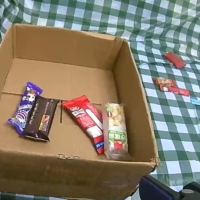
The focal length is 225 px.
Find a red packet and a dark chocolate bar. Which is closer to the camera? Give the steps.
Red packet: pixel (174, 60), depth ~ 67.2 cm
Dark chocolate bar: pixel (42, 118), depth ~ 41.9 cm
Compare the depths: 41.9 < 67.2
Closer to the camera: dark chocolate bar
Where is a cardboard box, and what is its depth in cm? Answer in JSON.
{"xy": [50, 174], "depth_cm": 31.3}
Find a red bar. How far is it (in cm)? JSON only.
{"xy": [86, 121], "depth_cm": 43.0}
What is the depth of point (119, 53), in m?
0.513
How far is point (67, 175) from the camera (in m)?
0.316
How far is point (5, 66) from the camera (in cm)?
47.6
